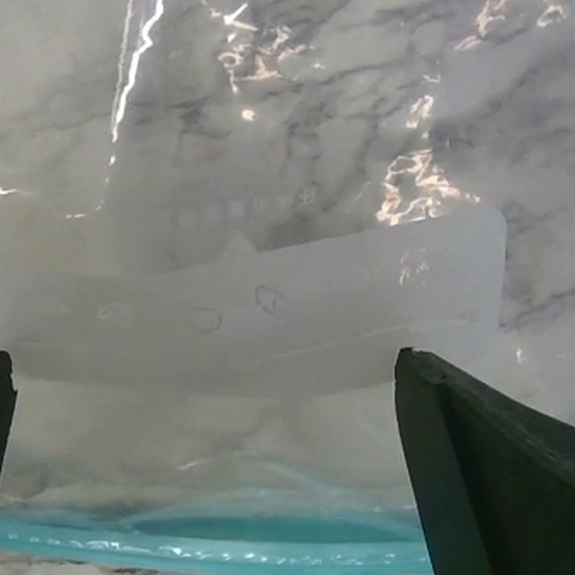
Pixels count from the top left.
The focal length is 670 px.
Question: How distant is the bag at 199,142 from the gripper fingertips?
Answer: I estimate 7.9 cm.

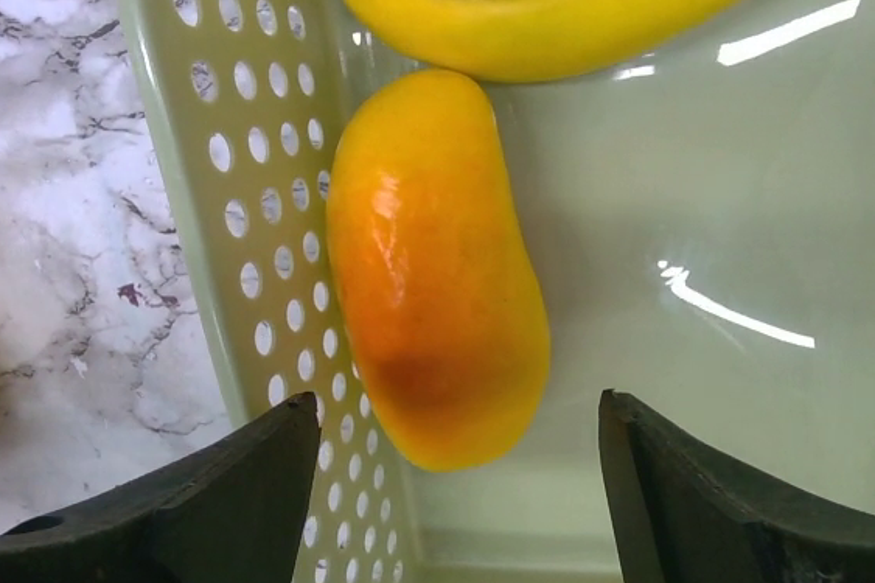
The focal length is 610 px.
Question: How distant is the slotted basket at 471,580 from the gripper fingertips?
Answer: I estimate 12.9 cm.

